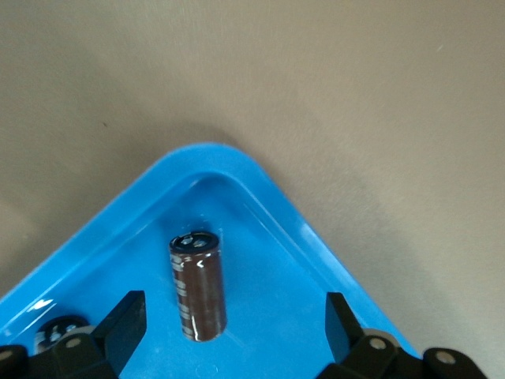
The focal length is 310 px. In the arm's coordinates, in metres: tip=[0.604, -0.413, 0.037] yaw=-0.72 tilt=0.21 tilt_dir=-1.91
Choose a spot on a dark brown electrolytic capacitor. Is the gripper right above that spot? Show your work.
Dark brown electrolytic capacitor: pixel (195, 253)
Spot straight below the gripper: (234, 269)
Error right in the picture: about -0.022 m
Error up in the picture: about 0.025 m
Picture right, in the arm's axes = (cos(yaw), sin(yaw)) = (cos(-0.72), sin(-0.72)) = (0.752, -0.659)
Picture up, in the arm's axes = (-sin(yaw), cos(yaw)) = (0.659, 0.752)
Move = error right * picture right + error up * picture up = -0.022 * (0.752, -0.659) + 0.025 * (0.659, 0.752) = (0.000, 0.033) m
New position = tip + move = (0.604, -0.413) + (0.000, 0.033) = (0.604, -0.380) m
Length of the move = sqrt(0.000^2 + 0.033^2) = 0.033 m
Lined up (within 0.02 m)? 0.033 >= 0.02, so no
